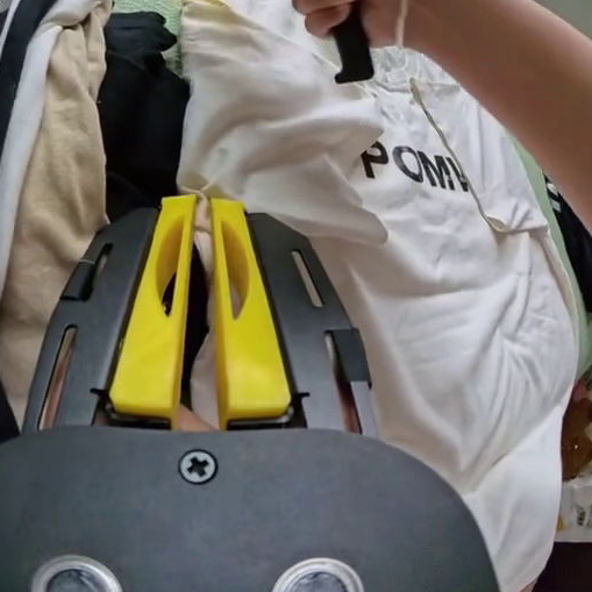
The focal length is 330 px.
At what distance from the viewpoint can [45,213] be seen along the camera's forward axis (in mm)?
79

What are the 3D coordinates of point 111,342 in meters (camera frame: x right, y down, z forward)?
(-0.042, 0.013, 0.068)

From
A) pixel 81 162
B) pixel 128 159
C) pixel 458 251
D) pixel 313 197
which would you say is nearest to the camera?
pixel 81 162

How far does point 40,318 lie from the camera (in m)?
0.080

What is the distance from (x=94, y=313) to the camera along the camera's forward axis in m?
0.071

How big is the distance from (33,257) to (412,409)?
0.832 ft

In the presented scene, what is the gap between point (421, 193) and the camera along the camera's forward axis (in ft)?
0.968

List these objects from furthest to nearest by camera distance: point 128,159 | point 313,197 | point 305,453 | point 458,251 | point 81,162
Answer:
point 458,251, point 313,197, point 128,159, point 81,162, point 305,453

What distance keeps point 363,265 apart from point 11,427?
22.1cm

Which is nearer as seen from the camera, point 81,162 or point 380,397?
point 81,162

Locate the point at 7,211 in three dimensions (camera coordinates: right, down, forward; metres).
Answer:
(-0.084, -0.022, 0.068)

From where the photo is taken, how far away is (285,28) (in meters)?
0.258

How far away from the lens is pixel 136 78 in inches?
5.31

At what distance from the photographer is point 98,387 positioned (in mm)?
61

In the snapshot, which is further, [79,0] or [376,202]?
[376,202]

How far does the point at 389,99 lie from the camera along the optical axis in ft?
1.026

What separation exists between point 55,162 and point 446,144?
0.395 meters

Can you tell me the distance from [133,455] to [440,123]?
436 mm

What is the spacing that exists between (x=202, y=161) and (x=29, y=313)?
0.130 meters

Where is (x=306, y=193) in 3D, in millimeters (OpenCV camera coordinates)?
(8, -65, 206)

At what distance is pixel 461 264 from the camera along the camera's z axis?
30.6 cm

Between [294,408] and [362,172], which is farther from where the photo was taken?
[362,172]

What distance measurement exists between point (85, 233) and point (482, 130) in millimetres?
508
